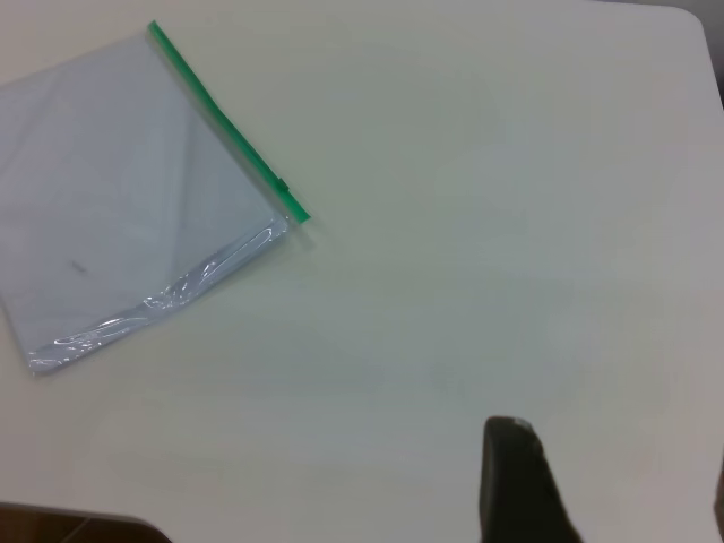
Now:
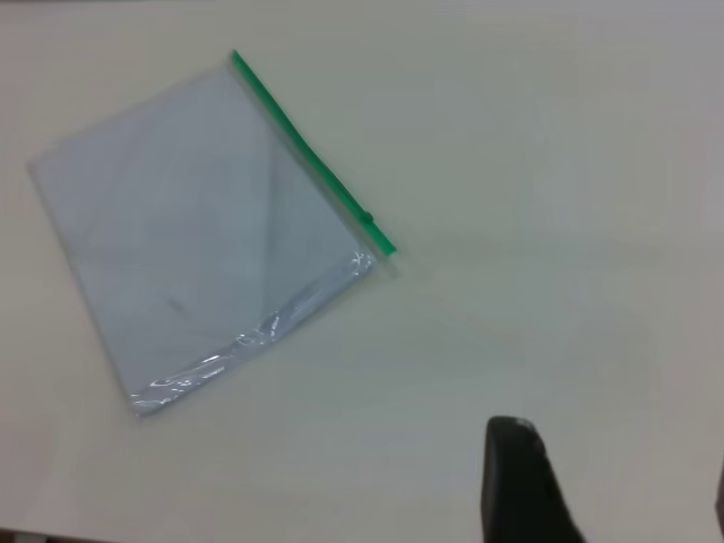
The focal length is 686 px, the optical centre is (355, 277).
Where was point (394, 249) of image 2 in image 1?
[308, 217]
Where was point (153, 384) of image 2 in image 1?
[55, 342]
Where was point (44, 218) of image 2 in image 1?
out of view
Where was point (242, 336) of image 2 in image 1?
[149, 299]
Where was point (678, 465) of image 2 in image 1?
[566, 422]
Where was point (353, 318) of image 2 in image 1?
[264, 283]
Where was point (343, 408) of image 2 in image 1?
[250, 369]
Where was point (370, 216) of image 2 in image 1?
[285, 185]
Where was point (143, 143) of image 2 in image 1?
[52, 105]
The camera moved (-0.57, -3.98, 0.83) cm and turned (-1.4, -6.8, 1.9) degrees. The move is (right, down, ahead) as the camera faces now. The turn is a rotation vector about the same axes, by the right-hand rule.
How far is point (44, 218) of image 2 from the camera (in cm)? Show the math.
Match in image 1: out of view, so can't triangulate
Estimated depth ≈ 64.2 cm
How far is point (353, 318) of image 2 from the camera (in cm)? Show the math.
Match in image 1: (264, 283)
Lens distortion: small
With the camera's turn undone = (264, 283) rotated by (1.4, 6.8, -1.9) degrees = (346, 268)
Disparity in y = 268 - 318 = -50 px
Pixels from centre = 268 - 277 = -9 px
Depth = (focal length · move down - pixels from centre · move ahead) / disparity = (686 · (-3.98) - (-9) · 0.83) / (-50) = (-2730.28 - (-7.47)) / (-50) = -2722.81 / (-50) = 54.5 cm
